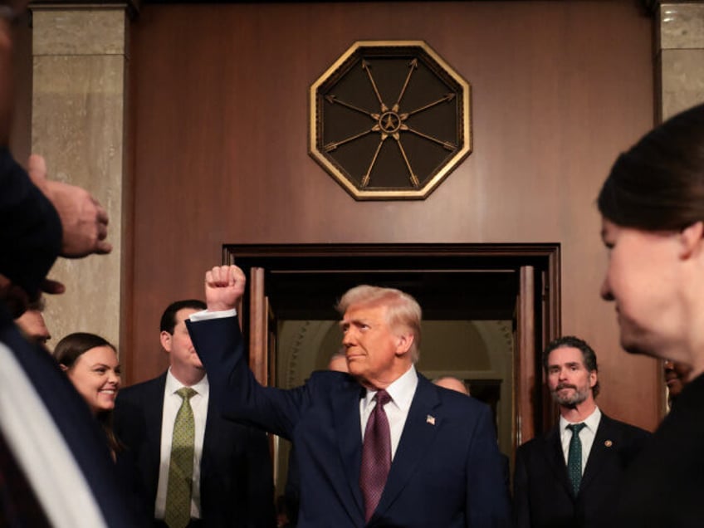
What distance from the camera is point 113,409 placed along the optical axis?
16.4 ft

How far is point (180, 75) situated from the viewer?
6.60 m

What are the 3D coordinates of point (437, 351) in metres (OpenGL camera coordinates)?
(1.02, -1.05, -13.17)

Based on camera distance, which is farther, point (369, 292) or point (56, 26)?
point (56, 26)

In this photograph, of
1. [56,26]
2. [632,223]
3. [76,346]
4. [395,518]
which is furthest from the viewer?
[56,26]

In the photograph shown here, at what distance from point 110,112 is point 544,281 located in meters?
2.74

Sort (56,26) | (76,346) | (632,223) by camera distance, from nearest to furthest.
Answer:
1. (632,223)
2. (76,346)
3. (56,26)

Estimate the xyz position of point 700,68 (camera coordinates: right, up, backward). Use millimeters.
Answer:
(1980, 1112, -6254)

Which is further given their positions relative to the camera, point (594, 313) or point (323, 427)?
point (594, 313)

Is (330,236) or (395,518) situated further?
(330,236)

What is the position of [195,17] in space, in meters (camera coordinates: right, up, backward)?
(-0.95, 1.49, -6.64)

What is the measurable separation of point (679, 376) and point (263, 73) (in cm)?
295

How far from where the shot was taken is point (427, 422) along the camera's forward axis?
4195 mm

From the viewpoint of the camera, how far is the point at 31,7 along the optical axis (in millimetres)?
6348

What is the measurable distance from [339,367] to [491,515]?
8.32 feet

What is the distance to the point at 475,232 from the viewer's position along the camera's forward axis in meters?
6.47

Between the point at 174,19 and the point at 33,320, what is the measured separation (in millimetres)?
3103

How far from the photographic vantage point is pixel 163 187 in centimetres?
654

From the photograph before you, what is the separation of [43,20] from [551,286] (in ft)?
10.9

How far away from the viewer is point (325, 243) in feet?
21.2

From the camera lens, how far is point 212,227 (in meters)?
6.50

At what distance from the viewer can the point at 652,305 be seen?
1.25 m

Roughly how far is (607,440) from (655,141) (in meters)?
4.52
